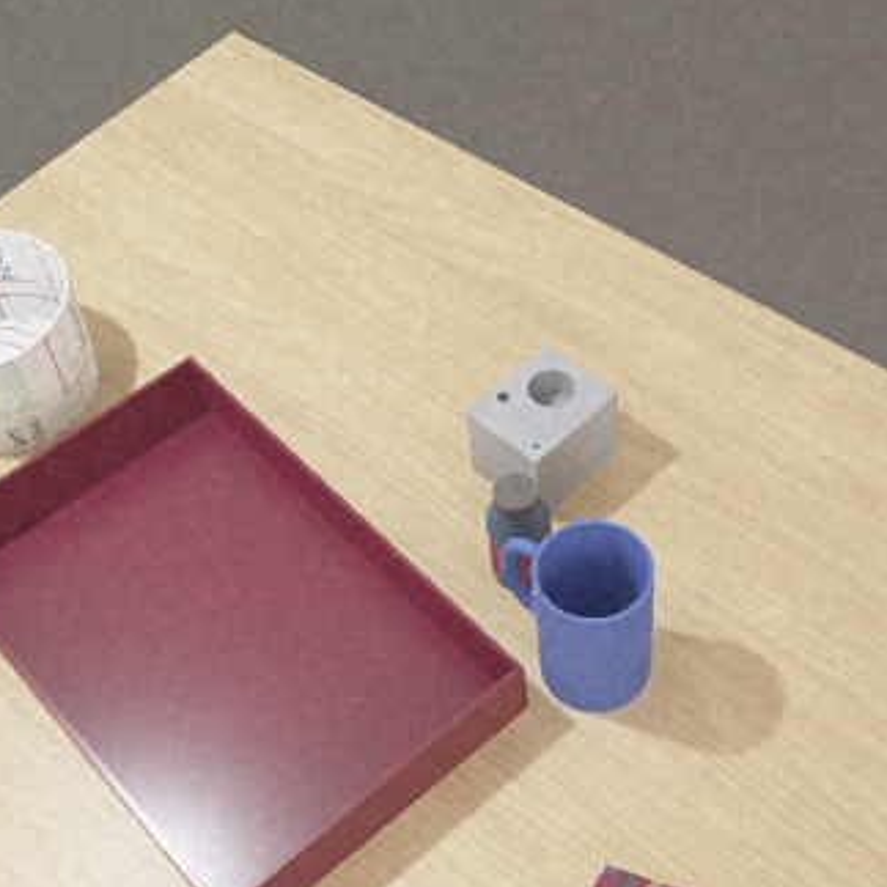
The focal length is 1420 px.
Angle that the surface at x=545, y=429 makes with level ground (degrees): 1
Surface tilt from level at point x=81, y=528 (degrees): 0
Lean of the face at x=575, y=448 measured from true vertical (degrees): 1
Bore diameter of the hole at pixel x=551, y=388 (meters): 0.034
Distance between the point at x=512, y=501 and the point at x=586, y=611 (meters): 0.096
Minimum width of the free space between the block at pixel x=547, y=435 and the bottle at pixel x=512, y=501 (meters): 0.019
